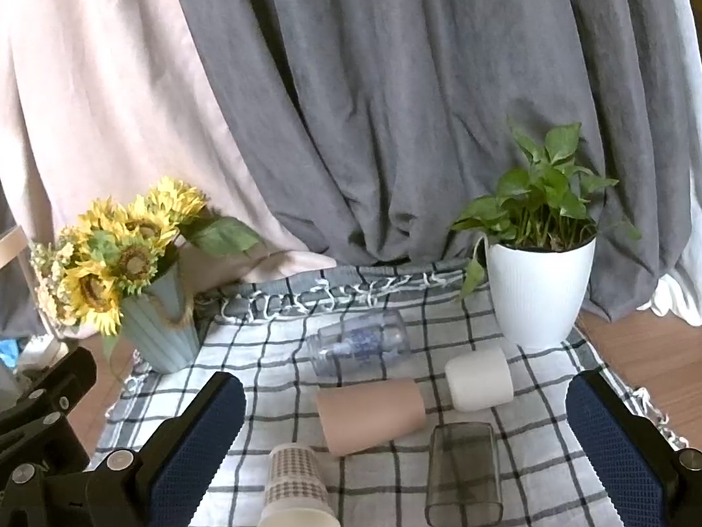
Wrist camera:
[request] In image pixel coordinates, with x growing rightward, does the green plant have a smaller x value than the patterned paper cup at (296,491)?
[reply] no
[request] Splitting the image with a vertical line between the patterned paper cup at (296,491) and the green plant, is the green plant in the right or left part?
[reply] right
